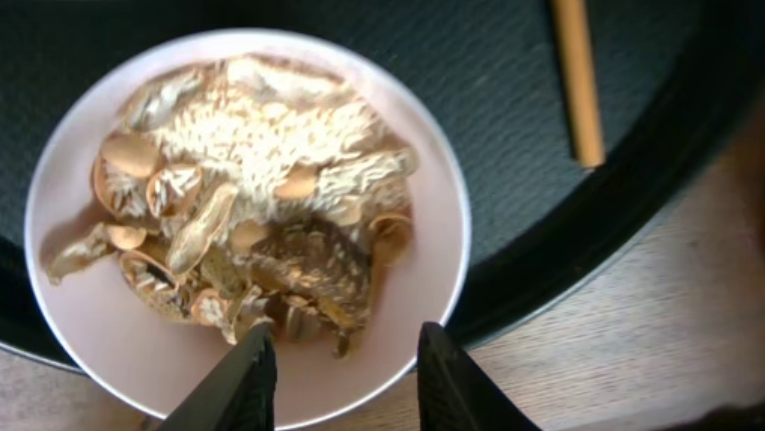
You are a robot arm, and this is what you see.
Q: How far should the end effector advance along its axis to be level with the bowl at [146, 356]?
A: Roughly 1.7 inches ahead of the tips.
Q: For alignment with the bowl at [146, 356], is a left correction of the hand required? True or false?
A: True
